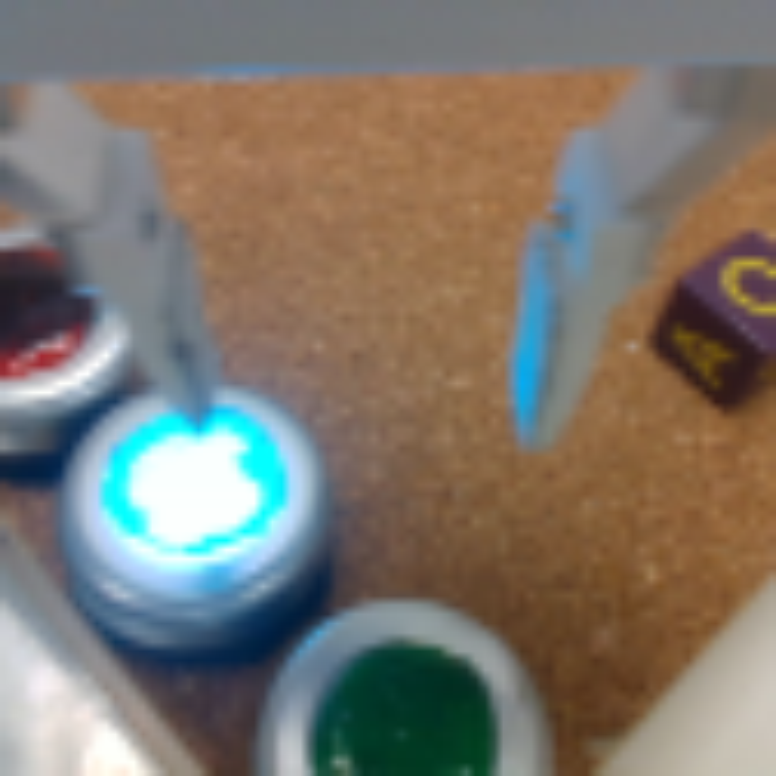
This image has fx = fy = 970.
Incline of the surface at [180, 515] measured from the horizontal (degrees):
8
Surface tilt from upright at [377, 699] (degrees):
85
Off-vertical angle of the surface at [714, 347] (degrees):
3
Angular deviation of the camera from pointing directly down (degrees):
31
